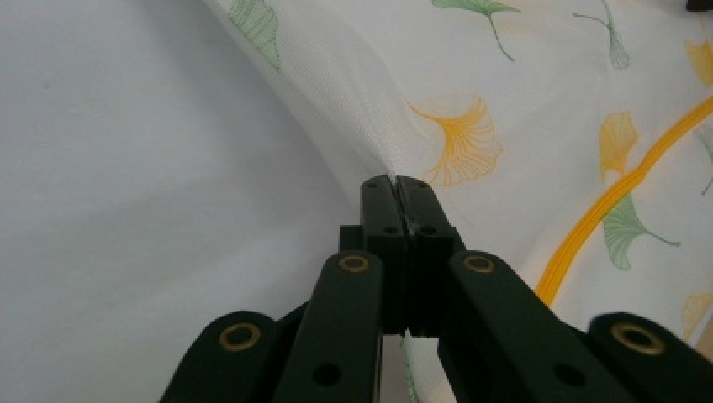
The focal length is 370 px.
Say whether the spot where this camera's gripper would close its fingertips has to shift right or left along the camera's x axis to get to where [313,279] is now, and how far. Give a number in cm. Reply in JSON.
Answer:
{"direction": "left", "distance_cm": 2.7}

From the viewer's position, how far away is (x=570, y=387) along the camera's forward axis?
0.046 meters

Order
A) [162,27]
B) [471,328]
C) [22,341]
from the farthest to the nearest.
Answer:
[162,27]
[22,341]
[471,328]

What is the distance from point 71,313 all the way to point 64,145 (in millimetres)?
56

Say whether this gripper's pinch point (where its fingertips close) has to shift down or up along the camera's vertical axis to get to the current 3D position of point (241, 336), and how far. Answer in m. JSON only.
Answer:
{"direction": "down", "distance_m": 0.020}

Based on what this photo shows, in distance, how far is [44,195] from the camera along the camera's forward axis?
0.117 metres

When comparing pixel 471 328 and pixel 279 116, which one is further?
pixel 279 116

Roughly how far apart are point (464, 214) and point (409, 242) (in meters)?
0.097

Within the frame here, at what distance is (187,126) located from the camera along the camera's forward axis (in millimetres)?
139

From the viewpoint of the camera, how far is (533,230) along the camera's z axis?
18.9 centimetres

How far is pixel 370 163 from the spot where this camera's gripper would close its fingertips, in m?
0.026

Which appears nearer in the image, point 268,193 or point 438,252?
point 438,252

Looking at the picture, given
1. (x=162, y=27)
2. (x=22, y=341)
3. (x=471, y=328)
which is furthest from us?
(x=162, y=27)

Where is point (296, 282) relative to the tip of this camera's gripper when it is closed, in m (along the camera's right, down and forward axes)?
(-0.033, 0.029, 0.028)

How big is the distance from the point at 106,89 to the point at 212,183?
0.166 feet

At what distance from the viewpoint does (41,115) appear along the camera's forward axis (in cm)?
12.2

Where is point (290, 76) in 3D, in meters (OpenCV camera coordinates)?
(-0.024, -0.044, 0.129)

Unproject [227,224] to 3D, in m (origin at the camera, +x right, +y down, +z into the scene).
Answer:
(-0.048, 0.008, 0.136)

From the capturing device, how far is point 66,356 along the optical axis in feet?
0.359

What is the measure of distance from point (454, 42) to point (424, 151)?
0.241 feet

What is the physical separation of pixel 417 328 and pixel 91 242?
10.8 centimetres

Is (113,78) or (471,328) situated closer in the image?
(471,328)

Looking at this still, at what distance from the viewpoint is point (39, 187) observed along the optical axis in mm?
117

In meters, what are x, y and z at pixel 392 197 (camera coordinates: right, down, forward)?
(0.010, -0.001, 0.101)

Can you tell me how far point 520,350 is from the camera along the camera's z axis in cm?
5.2

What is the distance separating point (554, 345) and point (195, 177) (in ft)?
0.412

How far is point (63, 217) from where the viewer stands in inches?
4.63
